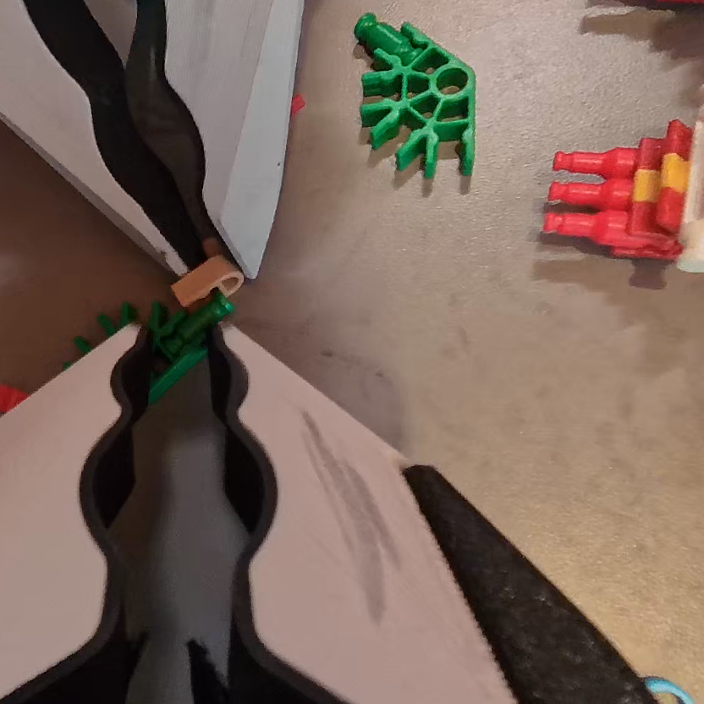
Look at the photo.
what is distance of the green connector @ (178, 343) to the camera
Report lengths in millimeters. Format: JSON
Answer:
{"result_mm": 152}
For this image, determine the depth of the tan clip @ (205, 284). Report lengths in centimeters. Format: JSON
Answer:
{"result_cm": 14.8}
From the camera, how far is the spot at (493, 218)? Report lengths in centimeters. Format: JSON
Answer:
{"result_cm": 15.7}
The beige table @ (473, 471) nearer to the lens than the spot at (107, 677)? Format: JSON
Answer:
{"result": false}
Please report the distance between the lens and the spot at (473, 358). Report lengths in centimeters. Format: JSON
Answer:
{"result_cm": 14.8}
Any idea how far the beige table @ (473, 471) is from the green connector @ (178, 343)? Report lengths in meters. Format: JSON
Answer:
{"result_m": 0.068}
